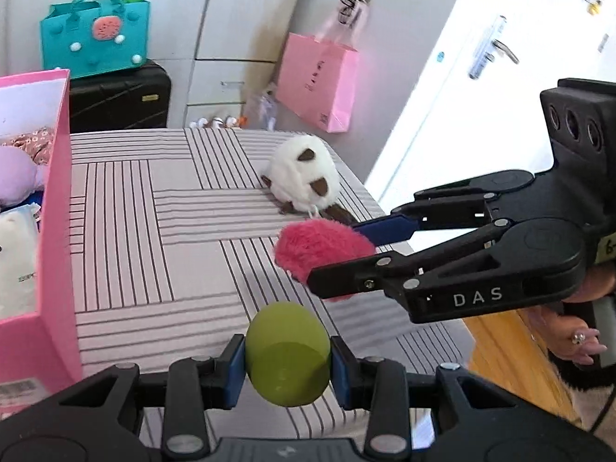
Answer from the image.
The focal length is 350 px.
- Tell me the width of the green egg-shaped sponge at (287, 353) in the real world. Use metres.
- It measures about 0.034 m.
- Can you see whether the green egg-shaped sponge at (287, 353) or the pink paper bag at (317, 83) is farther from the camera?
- The pink paper bag is deeper.
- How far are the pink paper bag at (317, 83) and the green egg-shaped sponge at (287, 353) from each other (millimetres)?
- roughly 995 mm
